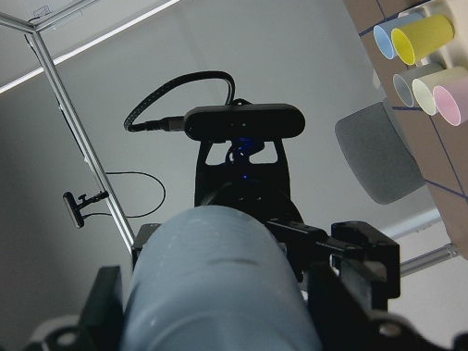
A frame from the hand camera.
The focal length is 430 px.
I'm curious how wide the cup at (415, 40) is.
(A) 11.8cm
(B) 3.6cm
(C) 6.5cm
-> (C) 6.5cm
Guess how far the cup at (415, 40) is from the lens.
(A) 52.8cm
(B) 78.1cm
-> (B) 78.1cm
